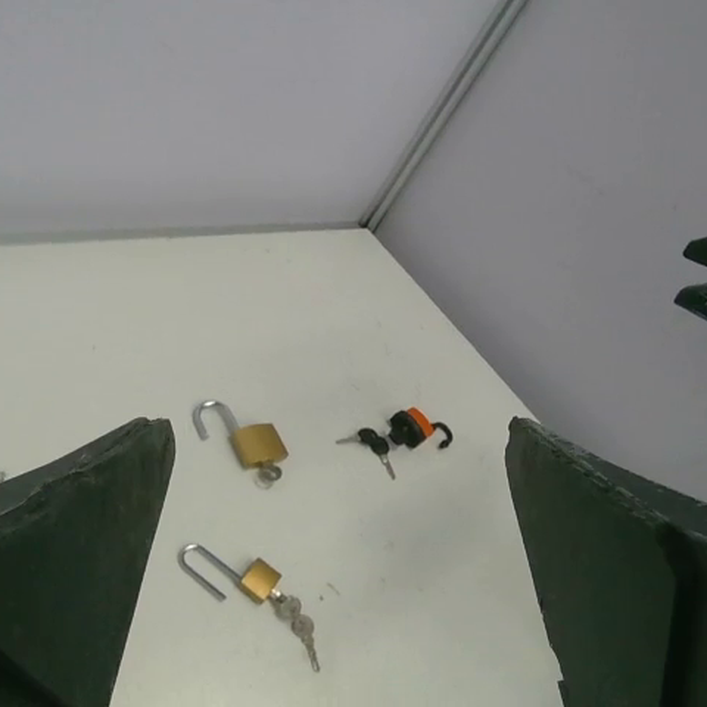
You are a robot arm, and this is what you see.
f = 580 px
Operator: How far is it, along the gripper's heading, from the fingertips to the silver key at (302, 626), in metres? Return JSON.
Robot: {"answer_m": 0.054}
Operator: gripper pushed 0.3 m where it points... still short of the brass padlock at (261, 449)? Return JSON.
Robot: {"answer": false}
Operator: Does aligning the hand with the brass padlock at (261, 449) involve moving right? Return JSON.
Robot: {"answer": false}
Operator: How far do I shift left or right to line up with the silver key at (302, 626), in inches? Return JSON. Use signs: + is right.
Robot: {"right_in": -1.1}
